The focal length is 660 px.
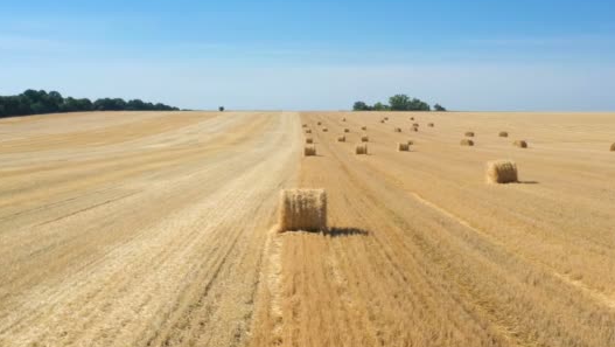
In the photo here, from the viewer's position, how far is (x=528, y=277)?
9750mm

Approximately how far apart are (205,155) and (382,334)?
109 ft

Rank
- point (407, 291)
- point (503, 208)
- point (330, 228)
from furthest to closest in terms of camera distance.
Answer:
1. point (503, 208)
2. point (330, 228)
3. point (407, 291)

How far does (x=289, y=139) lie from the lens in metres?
55.4

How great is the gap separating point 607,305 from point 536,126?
65.4 meters

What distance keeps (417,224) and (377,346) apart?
25.0 ft

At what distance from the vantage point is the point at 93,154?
41146 millimetres

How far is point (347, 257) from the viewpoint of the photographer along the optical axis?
1101 centimetres

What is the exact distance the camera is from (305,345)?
6.93 m

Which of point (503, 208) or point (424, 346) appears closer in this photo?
point (424, 346)

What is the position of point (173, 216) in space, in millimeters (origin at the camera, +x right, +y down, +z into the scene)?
(-3330, 1072, 16269)

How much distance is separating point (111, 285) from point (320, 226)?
508 centimetres

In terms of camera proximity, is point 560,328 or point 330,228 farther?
point 330,228

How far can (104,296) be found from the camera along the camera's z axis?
9.08 meters

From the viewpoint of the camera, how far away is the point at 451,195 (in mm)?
19791

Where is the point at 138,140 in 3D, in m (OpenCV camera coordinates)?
(-14.91, -2.88, 57.59)

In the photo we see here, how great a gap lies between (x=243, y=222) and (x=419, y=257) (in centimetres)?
538

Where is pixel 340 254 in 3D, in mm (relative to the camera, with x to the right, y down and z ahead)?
(558, 1377, 11294)

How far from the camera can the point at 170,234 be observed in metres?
13.8

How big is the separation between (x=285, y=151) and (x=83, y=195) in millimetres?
23038

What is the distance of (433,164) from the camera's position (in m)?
31.9

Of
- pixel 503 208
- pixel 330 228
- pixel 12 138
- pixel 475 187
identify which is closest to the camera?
pixel 330 228

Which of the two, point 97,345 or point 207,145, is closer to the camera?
point 97,345
